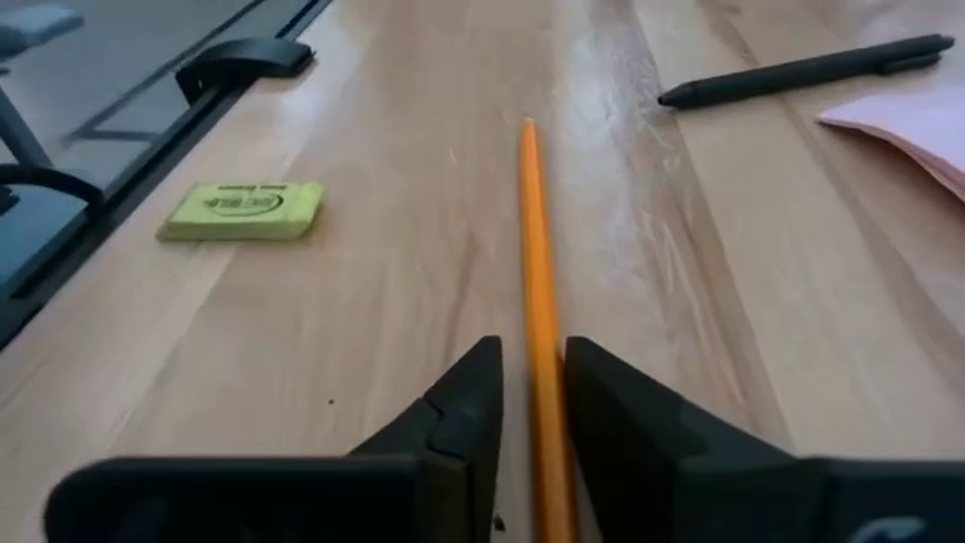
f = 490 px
axial distance tip to the pencil at x=537, y=302 (millimeters) ... 13
TCP correction for the pencil at x=537, y=302 (millimeters) ... right 2, up 8
